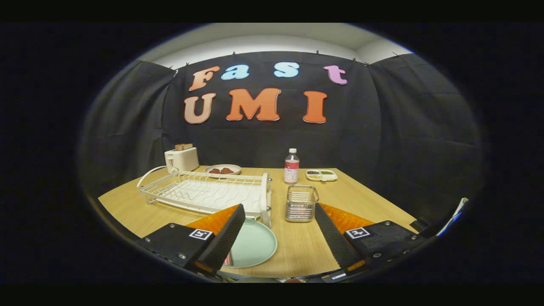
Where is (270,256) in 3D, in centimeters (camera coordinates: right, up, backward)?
(-0.7, -20.0, -18.8)

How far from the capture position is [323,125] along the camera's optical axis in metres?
0.80

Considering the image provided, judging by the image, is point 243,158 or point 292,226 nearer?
point 292,226

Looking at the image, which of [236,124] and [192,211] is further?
[236,124]

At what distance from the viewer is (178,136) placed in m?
0.82

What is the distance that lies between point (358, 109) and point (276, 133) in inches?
23.75

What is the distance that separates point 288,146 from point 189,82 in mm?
921

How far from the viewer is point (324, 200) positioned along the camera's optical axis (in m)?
0.44

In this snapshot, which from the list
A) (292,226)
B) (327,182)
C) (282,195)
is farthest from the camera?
(327,182)

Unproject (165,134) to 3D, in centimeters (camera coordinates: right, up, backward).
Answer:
(-84.2, 21.4, -80.9)

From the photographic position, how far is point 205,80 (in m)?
0.74

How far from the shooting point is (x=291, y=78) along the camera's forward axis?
28.99 inches

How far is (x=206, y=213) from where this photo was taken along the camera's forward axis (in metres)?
0.32

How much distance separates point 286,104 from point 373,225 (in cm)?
82.7

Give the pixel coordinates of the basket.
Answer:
(301, 202)

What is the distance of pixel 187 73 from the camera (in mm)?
716

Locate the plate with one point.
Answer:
(254, 245)

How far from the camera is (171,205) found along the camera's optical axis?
331mm

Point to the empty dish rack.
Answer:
(203,193)

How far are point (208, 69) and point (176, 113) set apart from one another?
0.45 m
